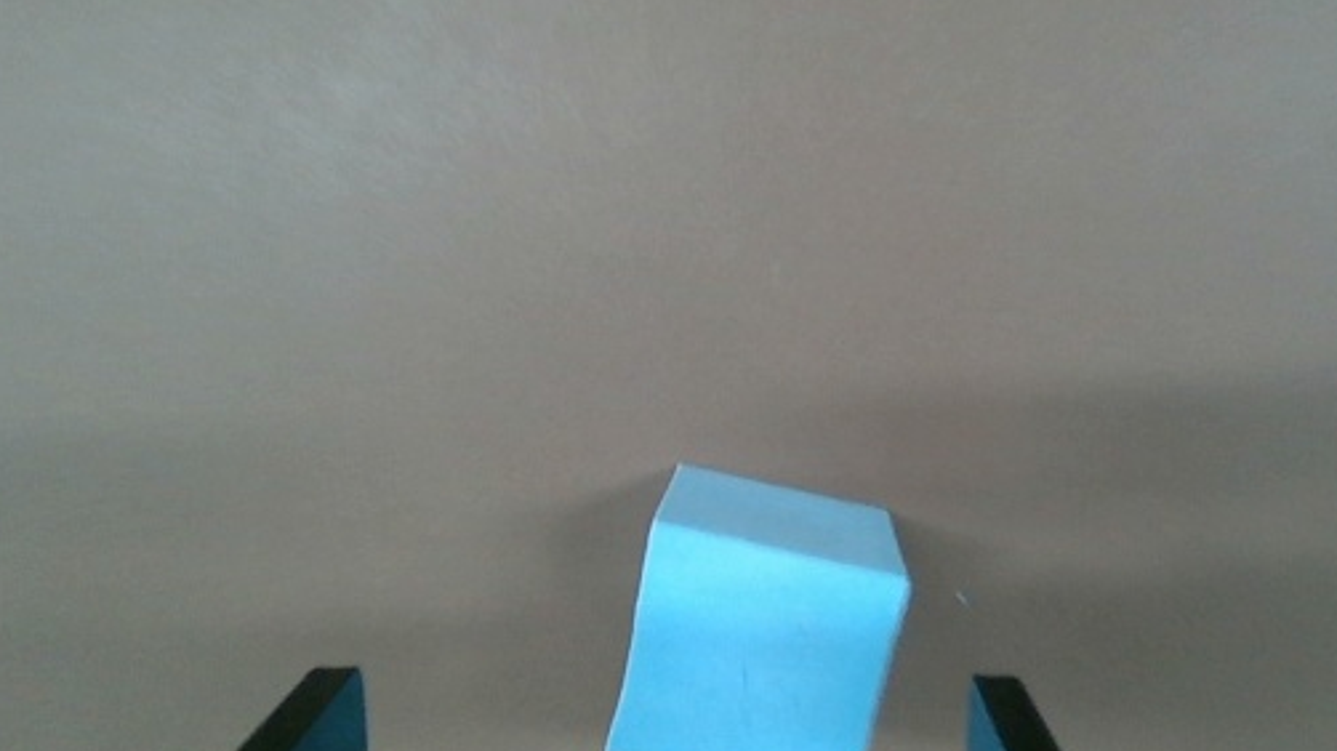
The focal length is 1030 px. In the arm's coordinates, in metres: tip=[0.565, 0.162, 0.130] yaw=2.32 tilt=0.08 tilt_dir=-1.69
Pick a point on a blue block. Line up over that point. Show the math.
Blue block: at (776, 587)
Spot straight below the gripper: (711, 568)
Error right in the image ~ 0.015 m
Error up in the image ~ -0.004 m
Image right, in the arm's axes = (cos(yaw), sin(yaw)) = (cos(2.32), sin(2.32)) = (-0.681, 0.732)
Image up, in the arm's axes = (-sin(yaw), cos(yaw)) = (-0.732, -0.681)
Move = error right * image right + error up * image up = 0.015 * (-0.681, 0.732) + (-0.004) * (-0.732, -0.681) = (-0.007, 0.014) m
Goal = tip + move = (0.565, 0.162) + (-0.007, 0.014) = (0.558, 0.176) m
Length of the move = sqrt((-0.007)**2 + 0.014**2) = 0.016 m
Lined up to begin with (within 0.02 m)? 0.016 < 0.02, so yes
